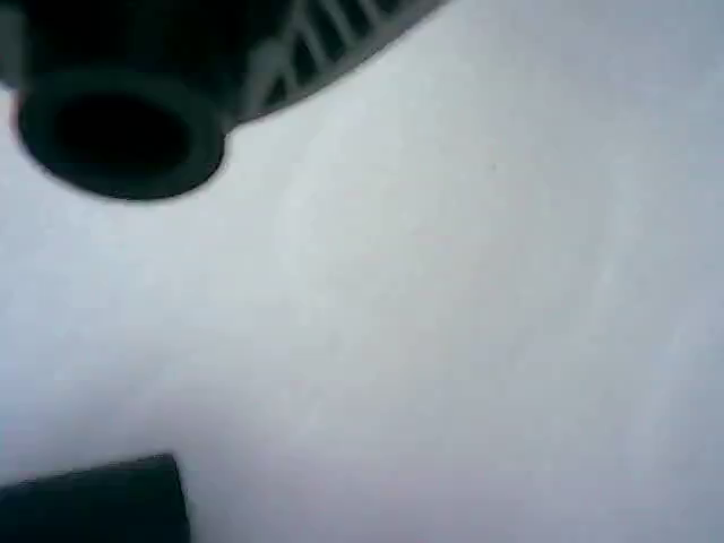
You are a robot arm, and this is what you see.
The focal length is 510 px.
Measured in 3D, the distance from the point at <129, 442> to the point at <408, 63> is 0.193 metres.
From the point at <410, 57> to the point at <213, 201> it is 0.087 metres.
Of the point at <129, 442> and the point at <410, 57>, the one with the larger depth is the point at <129, 442>.
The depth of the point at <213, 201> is 0.191 metres.
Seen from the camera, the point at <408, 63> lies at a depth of 0.177 metres.
